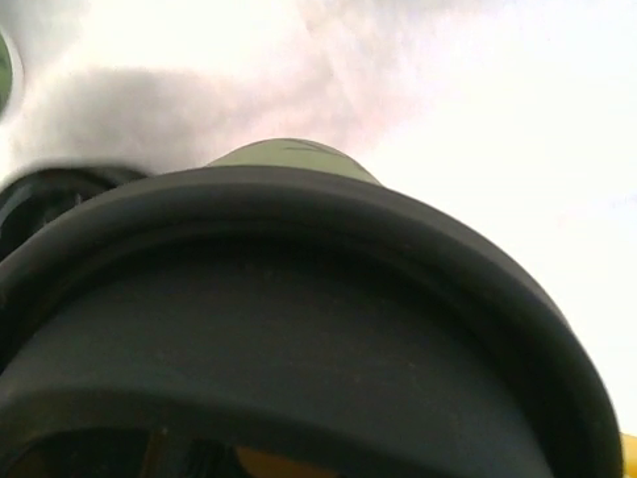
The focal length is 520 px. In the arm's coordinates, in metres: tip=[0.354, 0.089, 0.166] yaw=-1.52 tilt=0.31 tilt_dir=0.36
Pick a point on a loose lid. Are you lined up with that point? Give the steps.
Loose lid: at (25, 208)
Going straight down, the gripper lands at: (281, 262)
Offset right in the picture: about -0.099 m
Offset up in the picture: about 0.031 m
Picture right, in the arm's axes = (cos(yaw), sin(yaw)) = (cos(-1.52), sin(-1.52)) = (0.051, -0.999)
Picture up, in the arm's axes = (-sin(yaw), cos(yaw)) = (0.999, 0.051)
Move = offset right * picture right + offset up * picture up = -0.099 * (0.051, -0.999) + 0.031 * (0.999, 0.051) = (0.026, 0.100) m
New position = tip + move = (0.354, 0.089) + (0.026, 0.100) = (0.380, 0.189) m
Length of the move = sqrt(0.026^2 + 0.100^2) = 0.103 m
Lined up (within 0.02 m)? 0.103 >= 0.02, so no
